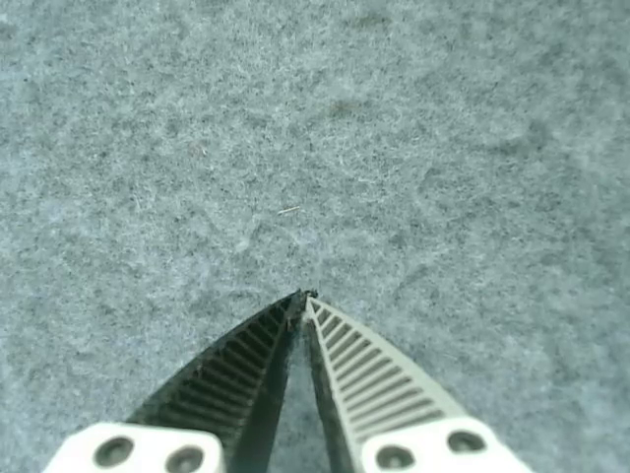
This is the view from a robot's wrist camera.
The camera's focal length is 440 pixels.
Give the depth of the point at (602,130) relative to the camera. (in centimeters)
13.0 centimeters
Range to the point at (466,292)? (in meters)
0.131 meters
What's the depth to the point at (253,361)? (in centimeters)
10.1 centimeters
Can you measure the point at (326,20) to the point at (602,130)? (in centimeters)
9.1 centimeters
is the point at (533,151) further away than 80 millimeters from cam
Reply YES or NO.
YES
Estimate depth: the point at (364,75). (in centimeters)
14.3 centimeters
